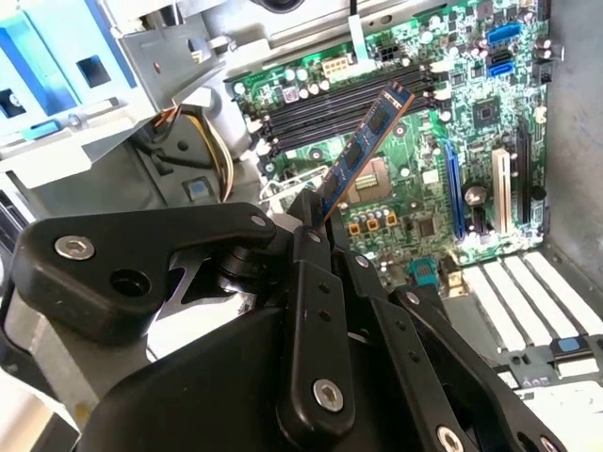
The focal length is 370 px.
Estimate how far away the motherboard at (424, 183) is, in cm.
34.1
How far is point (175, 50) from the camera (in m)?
0.214
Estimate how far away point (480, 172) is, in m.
0.339
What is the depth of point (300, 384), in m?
0.062
